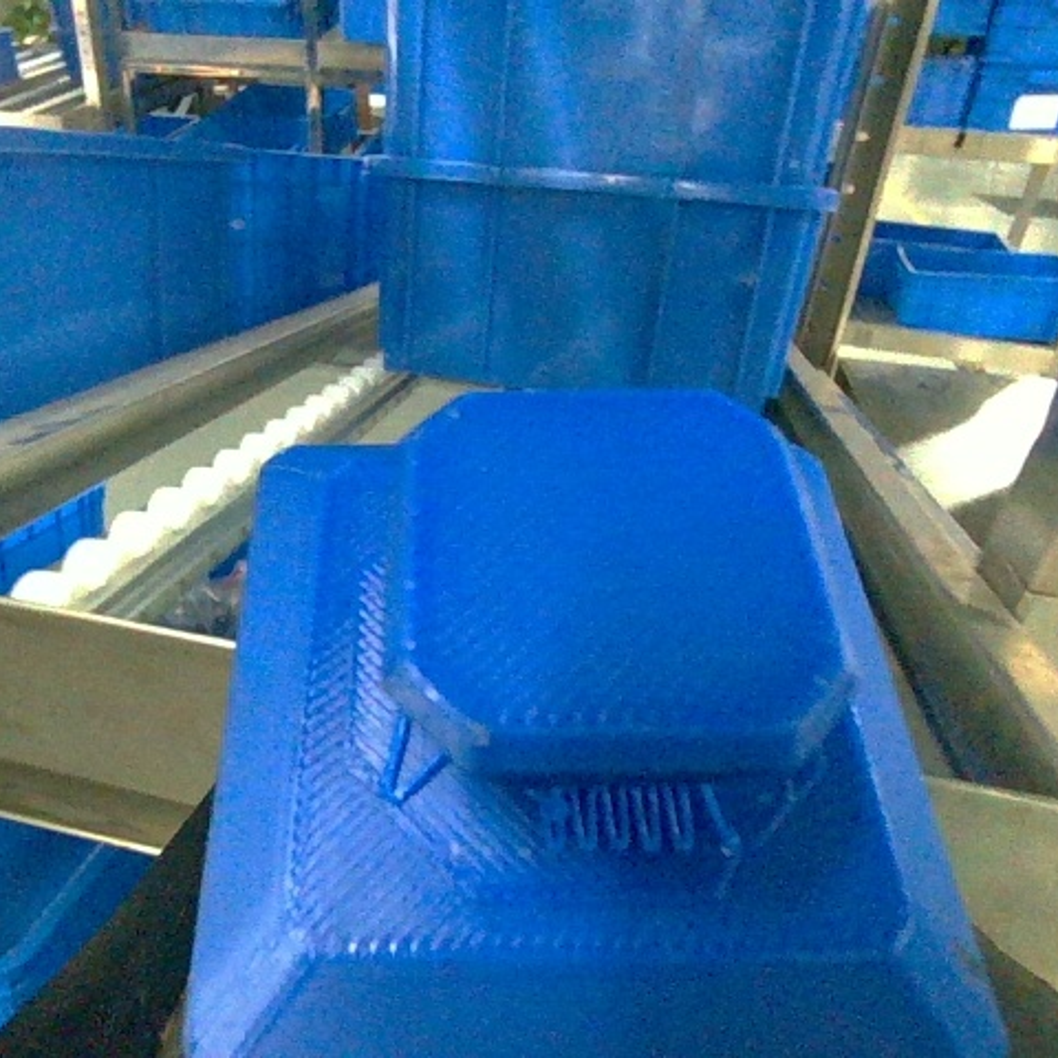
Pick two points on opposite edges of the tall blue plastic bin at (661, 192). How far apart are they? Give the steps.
Real size ≈ 33.6 cm
Edges: (375, 173), (835, 204)
Size in the image = sqrt((835 - 375)^2 + (204 - 173)^2) = 461 px
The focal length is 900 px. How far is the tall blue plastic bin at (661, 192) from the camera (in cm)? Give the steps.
Depth = focal length * real size / size in the image = 900 * 33.6 / 461 = 65.6 cm
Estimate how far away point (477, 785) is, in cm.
6.3
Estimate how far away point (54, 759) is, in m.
0.32
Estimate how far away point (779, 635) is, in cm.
6.2
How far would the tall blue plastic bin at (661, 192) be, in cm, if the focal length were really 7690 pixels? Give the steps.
Depth = focal length * real size / size in the image = 7690 * 33.6 / 461 = 560.5 cm
